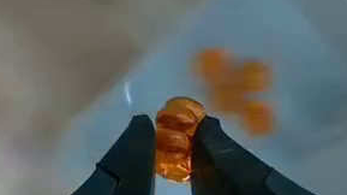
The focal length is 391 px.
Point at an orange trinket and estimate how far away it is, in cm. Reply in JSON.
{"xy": [178, 136], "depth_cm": 10.0}
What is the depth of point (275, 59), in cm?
27.9
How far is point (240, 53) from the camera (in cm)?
27.4
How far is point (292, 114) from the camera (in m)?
0.28
